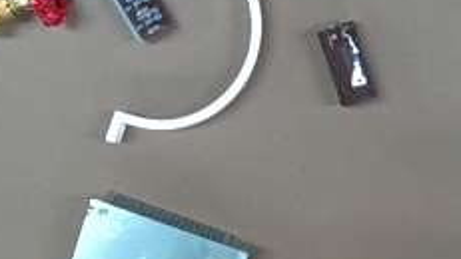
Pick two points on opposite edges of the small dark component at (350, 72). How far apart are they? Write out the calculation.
Real span ≈ 6.3 cm
Edge pixels: (334, 24), (360, 101)
Apparent span = √((360 - 334)² + (101 - 24)²) = 81 px
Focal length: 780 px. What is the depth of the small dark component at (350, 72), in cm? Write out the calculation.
Distance = focal length × real span / apparent span = 780 × 6.3 / 81 = 60.7 cm
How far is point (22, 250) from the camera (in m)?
0.646
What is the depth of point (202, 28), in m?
0.615
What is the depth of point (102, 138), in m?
0.630
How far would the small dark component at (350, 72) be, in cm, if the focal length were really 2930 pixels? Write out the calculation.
Distance = focal length × real span / apparent span = 2930 × 6.3 / 81 = 227.9 cm
